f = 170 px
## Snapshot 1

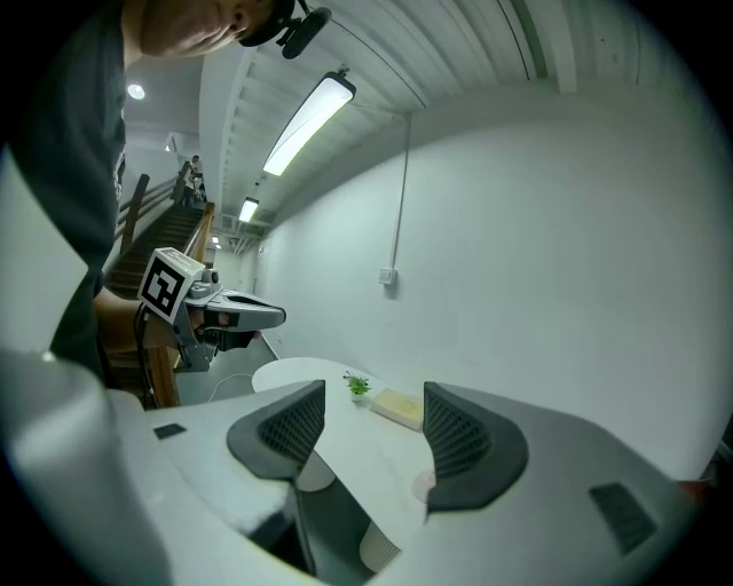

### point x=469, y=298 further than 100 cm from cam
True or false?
false

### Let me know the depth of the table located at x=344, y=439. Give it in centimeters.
47.3 cm

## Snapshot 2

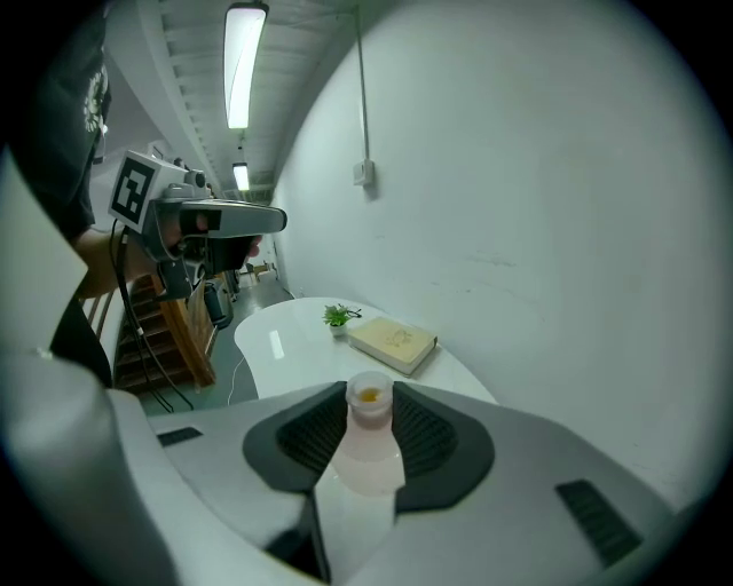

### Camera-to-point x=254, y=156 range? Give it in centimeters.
205.8 cm

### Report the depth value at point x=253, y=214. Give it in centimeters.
14.1 cm

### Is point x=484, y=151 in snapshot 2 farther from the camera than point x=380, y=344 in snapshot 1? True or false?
false

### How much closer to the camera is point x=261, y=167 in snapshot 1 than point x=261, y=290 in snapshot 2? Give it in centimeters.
243.4 cm

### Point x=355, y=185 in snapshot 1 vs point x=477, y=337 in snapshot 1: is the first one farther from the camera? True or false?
true

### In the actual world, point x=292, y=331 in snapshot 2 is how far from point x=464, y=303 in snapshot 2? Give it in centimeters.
60.8 cm

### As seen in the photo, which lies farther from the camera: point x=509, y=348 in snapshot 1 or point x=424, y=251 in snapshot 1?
point x=424, y=251 in snapshot 1

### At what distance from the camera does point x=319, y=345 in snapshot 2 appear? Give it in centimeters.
55.3 cm

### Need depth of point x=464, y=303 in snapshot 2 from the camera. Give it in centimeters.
43.1 cm

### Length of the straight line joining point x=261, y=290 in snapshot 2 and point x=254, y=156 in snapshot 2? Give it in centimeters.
312.4 cm

